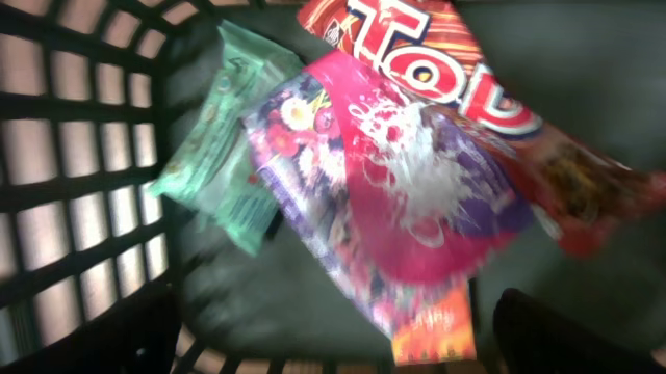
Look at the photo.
Prompt: Is the point at x=485, y=297 nearer the camera than the point at x=474, y=127 is? (yes/no)
Response: no

Prompt: Is the point at x=332, y=56 nearer the camera than the point at x=174, y=98 is? (yes/no)
Response: yes

Prompt: From this vantage point, how far off is the point at x=540, y=135? Roughly is fine. Reply in plain English.
Response: Maybe 13 cm.

Prompt: camera to the point at x=51, y=96 distance pls
Roughly is fine. Reply in plain English.
Response: I'd say 14 cm.

